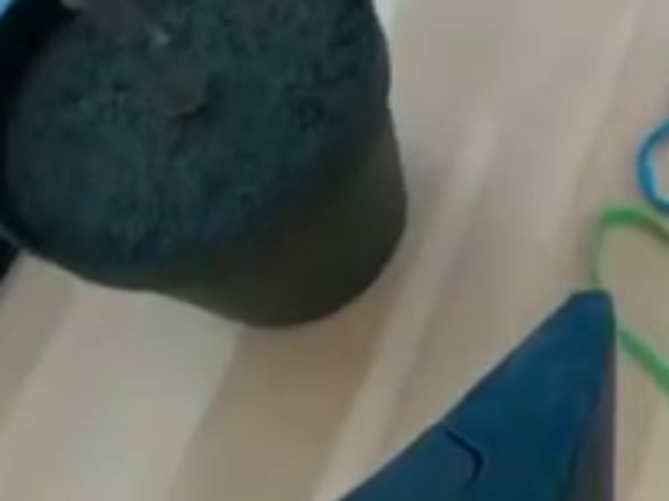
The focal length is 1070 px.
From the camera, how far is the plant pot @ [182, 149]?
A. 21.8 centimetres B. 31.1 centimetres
B. 31.1 centimetres
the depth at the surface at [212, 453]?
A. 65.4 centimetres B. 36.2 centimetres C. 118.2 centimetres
B. 36.2 centimetres
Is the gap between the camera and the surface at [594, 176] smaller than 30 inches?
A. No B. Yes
B. Yes
